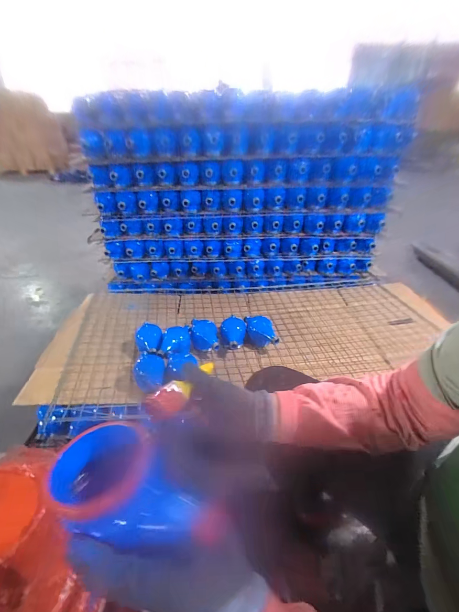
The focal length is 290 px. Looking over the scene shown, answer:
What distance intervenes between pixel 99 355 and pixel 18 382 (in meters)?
0.633

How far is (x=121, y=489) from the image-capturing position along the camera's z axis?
19.3 cm

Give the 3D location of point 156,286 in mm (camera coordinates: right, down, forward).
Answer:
(-320, -64, 1325)

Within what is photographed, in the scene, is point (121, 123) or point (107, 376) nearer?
point (107, 376)

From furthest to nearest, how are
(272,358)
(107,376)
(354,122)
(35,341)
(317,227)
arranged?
(35,341) > (317,227) > (354,122) > (272,358) > (107,376)

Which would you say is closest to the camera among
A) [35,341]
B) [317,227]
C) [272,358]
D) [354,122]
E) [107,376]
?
[107,376]

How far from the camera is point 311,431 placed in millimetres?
359

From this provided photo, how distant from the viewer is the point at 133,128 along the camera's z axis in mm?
1096

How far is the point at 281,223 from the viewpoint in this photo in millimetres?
1194

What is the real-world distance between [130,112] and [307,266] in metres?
0.818

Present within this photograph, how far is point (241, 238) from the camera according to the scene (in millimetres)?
1229

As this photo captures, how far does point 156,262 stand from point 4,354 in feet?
2.645

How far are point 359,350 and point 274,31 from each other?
0.850 m

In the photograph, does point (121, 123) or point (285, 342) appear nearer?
point (285, 342)

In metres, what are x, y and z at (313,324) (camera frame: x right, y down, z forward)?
(0.298, 0.080, 1.039)

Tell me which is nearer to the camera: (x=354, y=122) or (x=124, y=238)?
(x=354, y=122)

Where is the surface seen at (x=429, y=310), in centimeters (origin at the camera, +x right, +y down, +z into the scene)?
(70.3, 3.0, 103.5)

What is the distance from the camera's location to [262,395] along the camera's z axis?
0.385 m

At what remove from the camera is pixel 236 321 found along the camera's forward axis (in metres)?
0.940

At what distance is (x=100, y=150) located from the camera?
1.058 m

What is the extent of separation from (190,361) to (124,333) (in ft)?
1.114

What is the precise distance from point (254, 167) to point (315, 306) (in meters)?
0.536

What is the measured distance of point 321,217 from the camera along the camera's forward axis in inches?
46.16
